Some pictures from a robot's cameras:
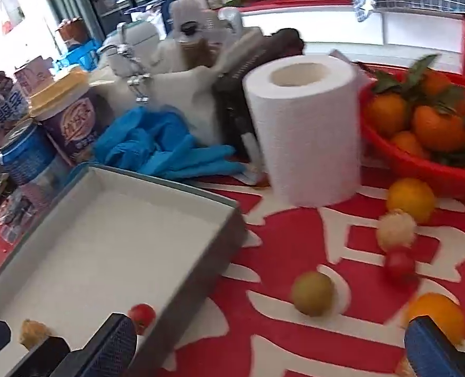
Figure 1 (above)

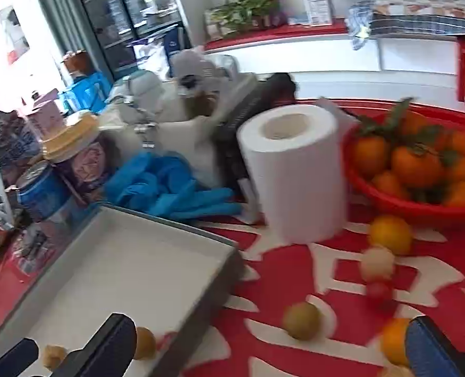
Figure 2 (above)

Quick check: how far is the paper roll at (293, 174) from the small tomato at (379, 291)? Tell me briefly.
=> Roughly 10.5 cm.
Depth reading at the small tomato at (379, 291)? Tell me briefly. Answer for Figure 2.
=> Depth: 19.7 cm.
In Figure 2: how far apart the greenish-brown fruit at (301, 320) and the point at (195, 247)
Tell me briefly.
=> That's roughly 13.1 cm.
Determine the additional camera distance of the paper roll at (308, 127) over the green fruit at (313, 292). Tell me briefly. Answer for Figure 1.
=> Depth difference is 2.9 cm.
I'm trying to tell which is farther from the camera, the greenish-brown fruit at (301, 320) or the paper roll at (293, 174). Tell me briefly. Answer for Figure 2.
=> It would be the paper roll.
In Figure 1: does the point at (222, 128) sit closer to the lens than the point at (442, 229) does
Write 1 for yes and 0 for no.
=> 0
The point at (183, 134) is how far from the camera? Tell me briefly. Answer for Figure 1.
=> That's 31.8 cm.
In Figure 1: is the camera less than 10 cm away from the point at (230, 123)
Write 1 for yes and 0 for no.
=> 0
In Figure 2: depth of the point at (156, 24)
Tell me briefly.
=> Close to 198.1 cm.
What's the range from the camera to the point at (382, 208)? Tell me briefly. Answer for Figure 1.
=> Looks like 23.1 cm.
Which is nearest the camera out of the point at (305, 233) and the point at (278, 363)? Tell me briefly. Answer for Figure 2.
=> The point at (278, 363) is closer.
